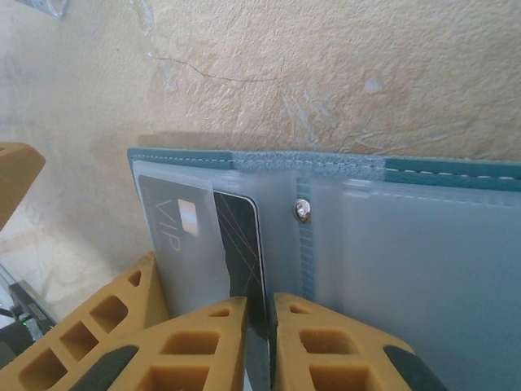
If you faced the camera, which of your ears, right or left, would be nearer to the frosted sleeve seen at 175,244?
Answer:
Right.
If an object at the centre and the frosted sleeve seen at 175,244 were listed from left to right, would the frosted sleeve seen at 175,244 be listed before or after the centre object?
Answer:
Before.
